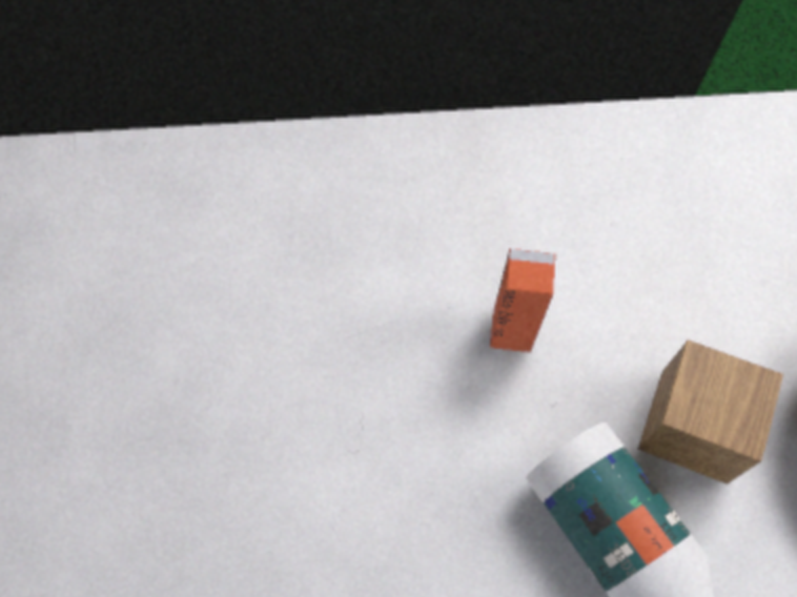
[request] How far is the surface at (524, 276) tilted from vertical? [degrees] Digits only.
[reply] 90
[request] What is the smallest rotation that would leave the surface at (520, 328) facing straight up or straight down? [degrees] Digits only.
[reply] 90
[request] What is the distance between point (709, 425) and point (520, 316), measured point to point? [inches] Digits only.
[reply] 4.2
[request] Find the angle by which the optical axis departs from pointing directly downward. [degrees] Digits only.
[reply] 25
